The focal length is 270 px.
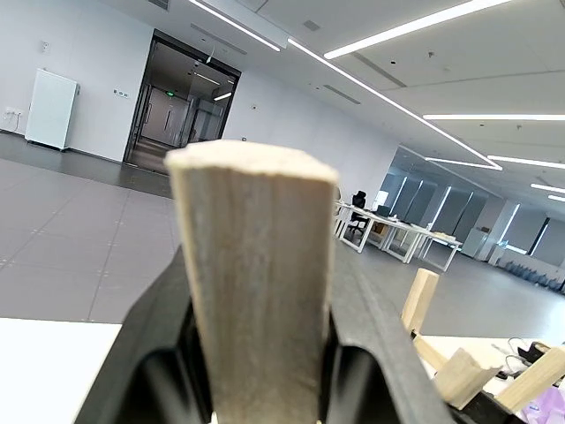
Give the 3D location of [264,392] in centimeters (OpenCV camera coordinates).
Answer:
(-0.4, 4.1, 6.4)

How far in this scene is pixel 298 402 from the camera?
0.065 meters

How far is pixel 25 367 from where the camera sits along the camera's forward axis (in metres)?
0.310

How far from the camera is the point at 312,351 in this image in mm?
61

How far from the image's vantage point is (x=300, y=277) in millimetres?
55

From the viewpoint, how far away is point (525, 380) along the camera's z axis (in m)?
0.367

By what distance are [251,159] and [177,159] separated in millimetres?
13

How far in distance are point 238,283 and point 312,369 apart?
2.8cm

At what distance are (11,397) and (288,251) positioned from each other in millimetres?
401

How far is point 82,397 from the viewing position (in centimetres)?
30.2

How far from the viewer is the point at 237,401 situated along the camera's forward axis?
0.213 feet

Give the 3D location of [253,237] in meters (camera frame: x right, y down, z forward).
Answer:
(-0.005, 0.003, 0.052)

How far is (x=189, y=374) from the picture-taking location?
5.6 centimetres

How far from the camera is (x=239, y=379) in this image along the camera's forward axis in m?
0.062

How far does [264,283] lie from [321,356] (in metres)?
0.023

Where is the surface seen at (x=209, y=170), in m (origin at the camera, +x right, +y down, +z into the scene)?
(-0.013, -0.010, 0.048)

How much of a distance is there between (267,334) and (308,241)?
2.3 cm
